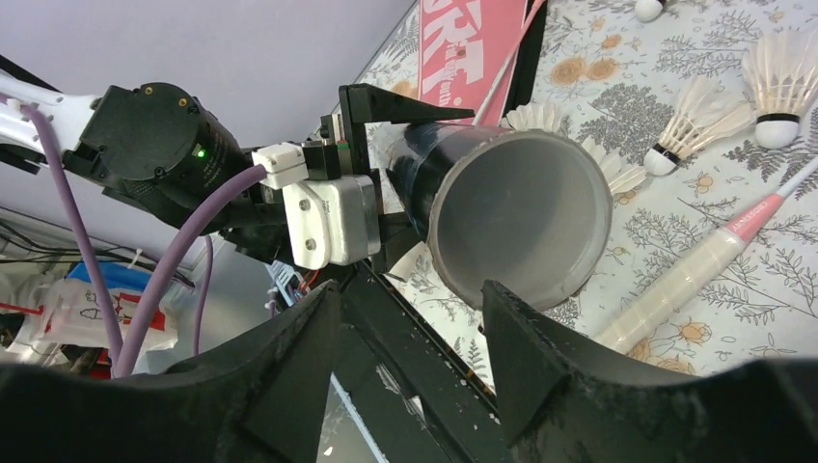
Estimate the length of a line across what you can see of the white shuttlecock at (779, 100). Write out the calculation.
Real span: about 8.9 cm
Edges: (779, 32), (779, 147)
Span in the image = 147 - 32 = 115 px
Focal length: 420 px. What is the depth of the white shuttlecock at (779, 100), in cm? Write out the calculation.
Depth = focal length * real span / span in the image = 420 * 8.9 / 115 = 32.5 cm
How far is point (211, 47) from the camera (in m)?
0.69
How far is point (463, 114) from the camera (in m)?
0.32
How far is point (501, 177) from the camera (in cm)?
17.6
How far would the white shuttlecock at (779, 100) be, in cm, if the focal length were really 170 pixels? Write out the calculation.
Depth = focal length * real span / span in the image = 170 * 8.9 / 115 = 13.2 cm
